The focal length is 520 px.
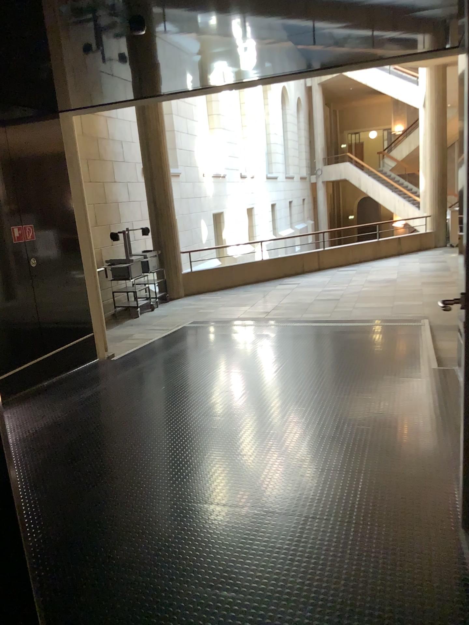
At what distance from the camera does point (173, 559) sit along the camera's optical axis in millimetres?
2316

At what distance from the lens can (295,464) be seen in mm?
3197

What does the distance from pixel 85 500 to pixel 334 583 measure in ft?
4.73

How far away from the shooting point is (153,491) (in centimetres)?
294

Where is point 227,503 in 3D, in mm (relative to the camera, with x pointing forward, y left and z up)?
(2771, 33, -1053)

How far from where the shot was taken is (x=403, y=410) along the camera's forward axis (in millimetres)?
3809

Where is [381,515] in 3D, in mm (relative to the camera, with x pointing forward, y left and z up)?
(2553, -725, -1030)

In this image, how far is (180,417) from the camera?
4.07 metres

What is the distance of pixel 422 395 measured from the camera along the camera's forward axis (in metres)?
4.02

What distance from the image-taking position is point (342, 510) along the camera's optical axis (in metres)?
2.62

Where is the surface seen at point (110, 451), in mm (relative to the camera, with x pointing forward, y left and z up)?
(3510, 834, -987)

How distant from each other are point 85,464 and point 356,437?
1789 mm

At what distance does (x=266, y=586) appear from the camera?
2.11 metres

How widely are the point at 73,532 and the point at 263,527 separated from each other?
0.94 metres

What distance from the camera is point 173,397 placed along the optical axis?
4.39 m

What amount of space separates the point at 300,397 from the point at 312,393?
13 centimetres

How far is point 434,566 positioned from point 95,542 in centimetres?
152
